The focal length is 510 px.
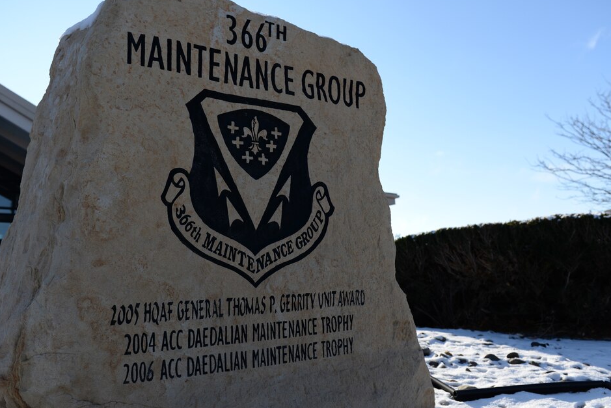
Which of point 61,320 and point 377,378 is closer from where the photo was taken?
point 61,320

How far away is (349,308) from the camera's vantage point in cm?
387

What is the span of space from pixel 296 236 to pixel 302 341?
736mm

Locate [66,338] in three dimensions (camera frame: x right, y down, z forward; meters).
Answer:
(-1.31, 0.73, 2.80)

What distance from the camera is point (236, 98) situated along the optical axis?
359 cm

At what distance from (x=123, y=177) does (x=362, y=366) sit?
2.17 meters

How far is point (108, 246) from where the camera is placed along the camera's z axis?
299 cm

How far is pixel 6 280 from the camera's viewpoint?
11.2ft

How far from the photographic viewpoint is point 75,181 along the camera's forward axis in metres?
3.00

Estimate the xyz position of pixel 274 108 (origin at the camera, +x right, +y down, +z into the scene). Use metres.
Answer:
(-0.22, -0.70, 3.77)

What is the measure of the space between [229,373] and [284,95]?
199 centimetres

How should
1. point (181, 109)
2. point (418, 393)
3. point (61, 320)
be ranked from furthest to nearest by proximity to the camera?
point (418, 393) > point (181, 109) > point (61, 320)

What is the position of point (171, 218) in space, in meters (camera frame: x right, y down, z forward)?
(-0.84, 0.09, 3.20)

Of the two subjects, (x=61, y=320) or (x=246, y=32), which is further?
(x=246, y=32)

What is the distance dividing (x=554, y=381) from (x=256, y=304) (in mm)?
3320

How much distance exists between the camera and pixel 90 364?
2835 mm

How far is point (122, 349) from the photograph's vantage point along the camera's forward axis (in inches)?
115

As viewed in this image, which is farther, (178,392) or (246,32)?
(246,32)

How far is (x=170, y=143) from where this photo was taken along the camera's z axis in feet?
10.7

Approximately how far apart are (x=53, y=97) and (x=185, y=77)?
1.00 metres

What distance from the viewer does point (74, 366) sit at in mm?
2797

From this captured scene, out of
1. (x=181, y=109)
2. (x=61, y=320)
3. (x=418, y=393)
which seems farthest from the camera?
(x=418, y=393)

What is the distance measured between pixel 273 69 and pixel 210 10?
600 mm
